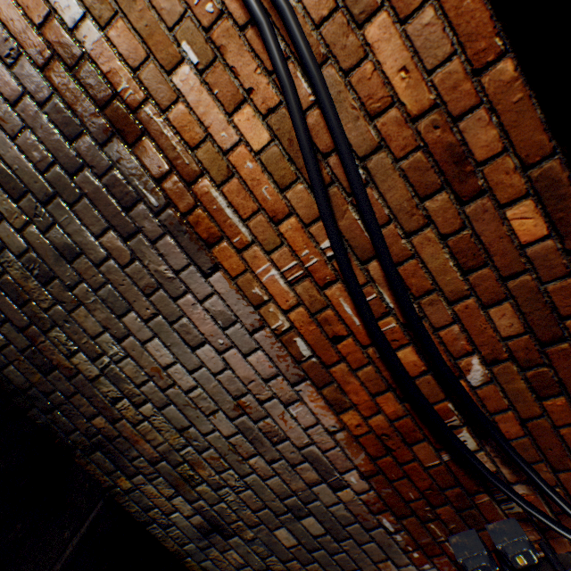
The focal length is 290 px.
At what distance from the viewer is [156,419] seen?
1.45 meters

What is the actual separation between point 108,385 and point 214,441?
595 mm

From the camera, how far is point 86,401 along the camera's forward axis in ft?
4.76

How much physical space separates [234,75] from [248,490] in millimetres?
1882

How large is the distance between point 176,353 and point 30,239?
790mm

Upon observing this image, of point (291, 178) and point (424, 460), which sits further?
point (424, 460)

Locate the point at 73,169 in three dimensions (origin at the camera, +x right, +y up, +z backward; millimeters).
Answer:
(-836, 456, -1127)

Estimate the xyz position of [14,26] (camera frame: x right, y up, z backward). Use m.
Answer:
(-0.95, 0.91, -1.00)

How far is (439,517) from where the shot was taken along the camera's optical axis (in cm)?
143

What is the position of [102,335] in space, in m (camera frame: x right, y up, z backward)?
(-0.86, -0.23, -1.33)

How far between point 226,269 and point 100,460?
1331 mm

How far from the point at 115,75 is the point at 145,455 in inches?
68.1

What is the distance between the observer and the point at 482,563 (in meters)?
1.32

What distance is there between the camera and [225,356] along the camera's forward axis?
51.2 inches

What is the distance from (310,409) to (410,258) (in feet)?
2.66

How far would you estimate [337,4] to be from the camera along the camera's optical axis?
835mm

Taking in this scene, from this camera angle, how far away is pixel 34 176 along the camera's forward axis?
1150mm

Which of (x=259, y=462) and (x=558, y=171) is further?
(x=259, y=462)

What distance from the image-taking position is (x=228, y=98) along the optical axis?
982mm

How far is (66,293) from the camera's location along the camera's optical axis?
1.29 m

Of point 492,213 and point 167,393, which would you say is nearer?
point 492,213

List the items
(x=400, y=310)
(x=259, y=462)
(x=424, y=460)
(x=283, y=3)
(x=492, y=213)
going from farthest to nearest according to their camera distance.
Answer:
(x=259, y=462) → (x=424, y=460) → (x=400, y=310) → (x=492, y=213) → (x=283, y=3)

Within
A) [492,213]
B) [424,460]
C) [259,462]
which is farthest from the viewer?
[259,462]
